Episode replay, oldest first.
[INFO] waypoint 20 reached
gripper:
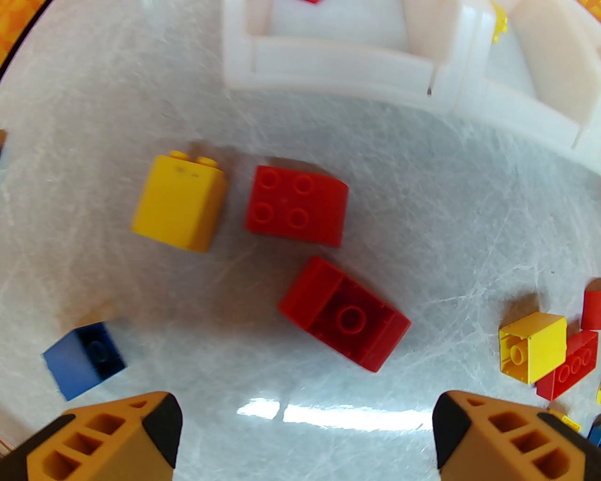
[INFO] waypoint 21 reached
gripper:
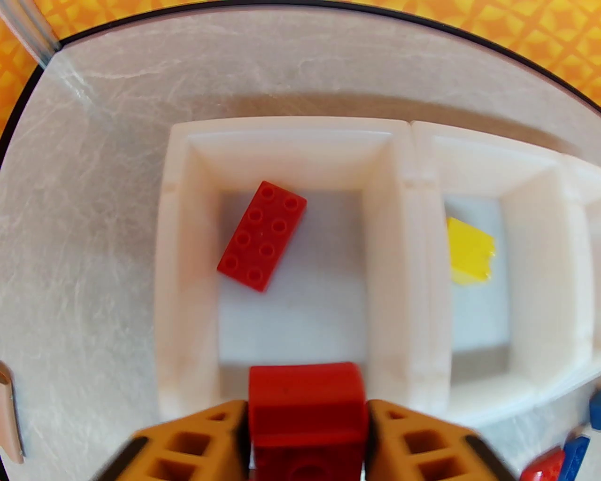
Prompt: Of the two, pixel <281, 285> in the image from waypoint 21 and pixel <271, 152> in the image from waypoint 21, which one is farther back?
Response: Pixel <281, 285> in the image from waypoint 21

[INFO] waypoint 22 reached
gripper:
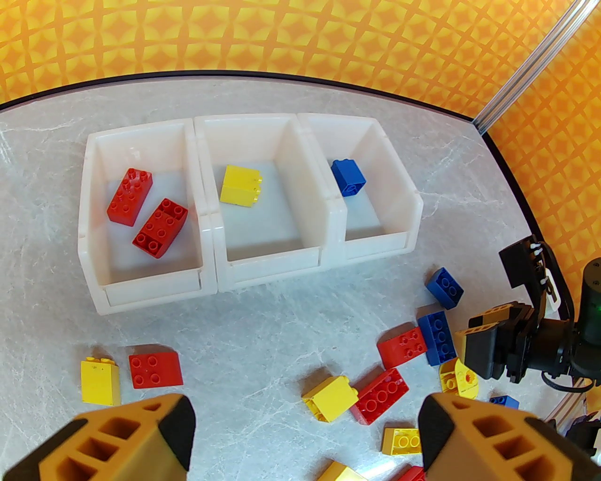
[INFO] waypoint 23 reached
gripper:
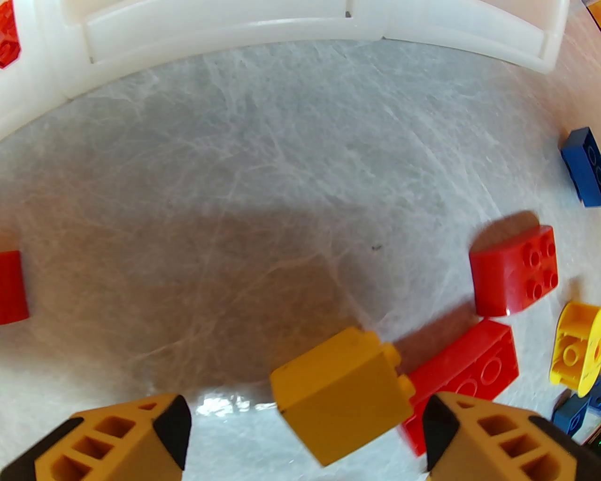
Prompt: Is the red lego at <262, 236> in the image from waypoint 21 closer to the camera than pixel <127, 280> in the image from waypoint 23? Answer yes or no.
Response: No

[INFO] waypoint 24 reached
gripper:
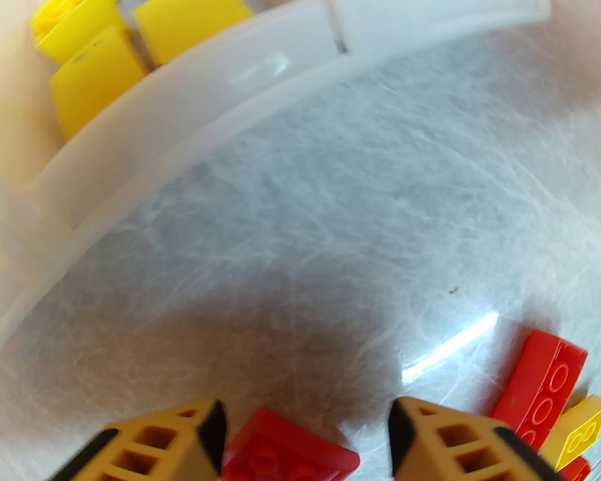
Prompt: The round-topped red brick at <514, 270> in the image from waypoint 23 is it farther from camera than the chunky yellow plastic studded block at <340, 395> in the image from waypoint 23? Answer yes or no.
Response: Yes

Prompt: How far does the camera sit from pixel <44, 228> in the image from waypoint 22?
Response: 10.8 inches

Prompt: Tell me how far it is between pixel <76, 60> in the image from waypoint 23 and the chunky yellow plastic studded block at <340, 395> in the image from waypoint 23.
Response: 5.5 inches

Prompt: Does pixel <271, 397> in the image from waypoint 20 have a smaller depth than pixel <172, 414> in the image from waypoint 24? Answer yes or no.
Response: No

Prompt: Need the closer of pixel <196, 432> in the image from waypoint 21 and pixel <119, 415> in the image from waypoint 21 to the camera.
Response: Pixel <196, 432> in the image from waypoint 21

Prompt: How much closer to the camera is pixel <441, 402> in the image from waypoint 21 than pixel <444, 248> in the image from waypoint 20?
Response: 1.8 inches

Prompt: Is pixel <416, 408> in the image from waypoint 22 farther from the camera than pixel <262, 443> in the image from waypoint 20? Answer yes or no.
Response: Yes

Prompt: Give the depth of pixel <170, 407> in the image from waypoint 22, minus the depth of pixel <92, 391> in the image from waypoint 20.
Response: -3.2 inches

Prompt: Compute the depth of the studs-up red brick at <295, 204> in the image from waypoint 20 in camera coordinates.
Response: 5.7 inches

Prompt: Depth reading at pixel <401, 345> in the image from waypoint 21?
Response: 5.3 inches

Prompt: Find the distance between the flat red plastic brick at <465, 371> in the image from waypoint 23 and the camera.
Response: 4.3 inches

